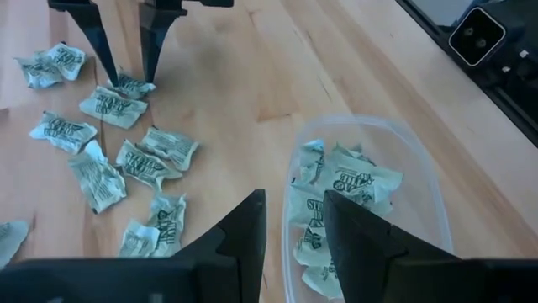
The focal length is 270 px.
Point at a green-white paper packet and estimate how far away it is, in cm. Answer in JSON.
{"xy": [68, 134], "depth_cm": 23.2}
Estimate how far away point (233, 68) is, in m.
0.282
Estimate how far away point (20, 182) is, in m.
0.216
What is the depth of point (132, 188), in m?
0.217
